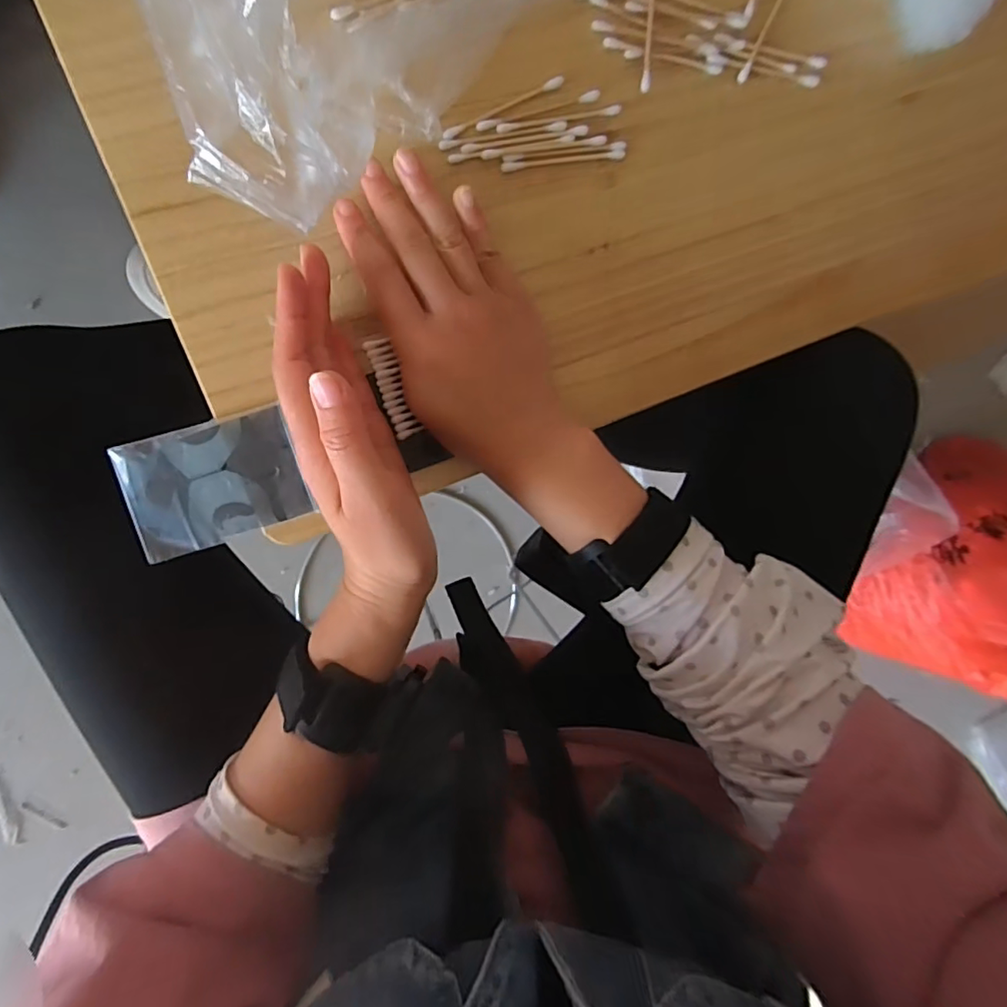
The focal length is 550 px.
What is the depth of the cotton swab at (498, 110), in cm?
29.5
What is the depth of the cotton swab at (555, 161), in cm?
30.4
